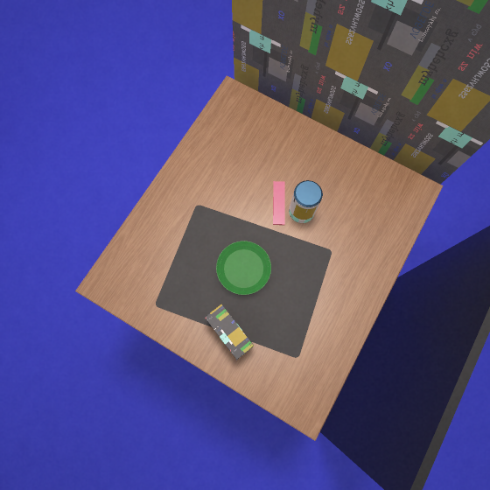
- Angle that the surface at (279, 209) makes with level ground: 0°
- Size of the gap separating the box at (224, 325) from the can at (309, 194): 28.2 centimetres
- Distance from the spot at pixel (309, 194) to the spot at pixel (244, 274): 24.7 centimetres
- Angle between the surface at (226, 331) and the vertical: 90°
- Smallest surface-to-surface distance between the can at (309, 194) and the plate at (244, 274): 11.1 centimetres
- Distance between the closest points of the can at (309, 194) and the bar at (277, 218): 1.0 centimetres
